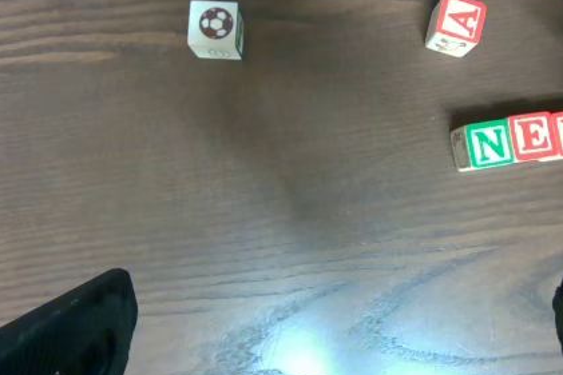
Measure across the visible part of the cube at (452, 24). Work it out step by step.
Actual span ≈ 3.4 cm
Opposite edges: (431, 18), (481, 33)
Span in the image = √((481 - 431)² + (33 - 18)²) = 52 px
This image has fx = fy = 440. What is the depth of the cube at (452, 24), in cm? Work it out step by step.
Depth = focal length × actual span / span in the image = 440 × 3.4 / 52 = 28.8 cm
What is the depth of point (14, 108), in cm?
28.9
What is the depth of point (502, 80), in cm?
31.7
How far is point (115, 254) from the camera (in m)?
0.283
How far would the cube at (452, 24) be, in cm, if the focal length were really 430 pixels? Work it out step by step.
Depth = focal length × actual span / span in the image = 430 × 3.4 / 52 = 28.1 cm
